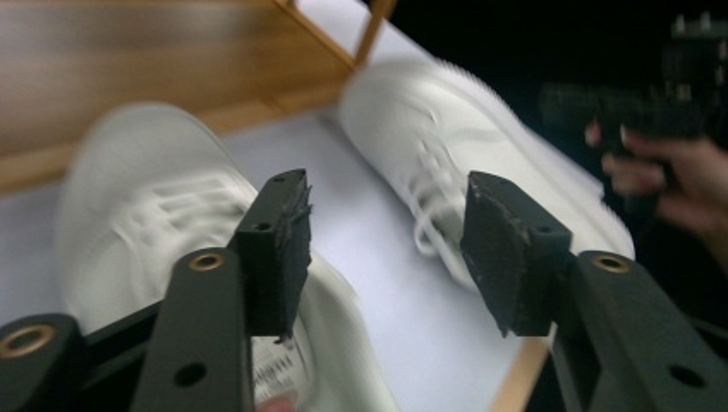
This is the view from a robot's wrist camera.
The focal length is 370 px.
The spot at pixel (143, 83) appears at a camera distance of 30.1 centimetres.
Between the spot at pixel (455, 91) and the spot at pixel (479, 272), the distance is 20.9 centimetres.
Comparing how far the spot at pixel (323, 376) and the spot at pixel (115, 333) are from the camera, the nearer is the spot at pixel (115, 333).
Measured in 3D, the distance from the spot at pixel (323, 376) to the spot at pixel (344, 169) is 19.5 centimetres.
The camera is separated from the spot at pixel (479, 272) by 10.4 centimetres.
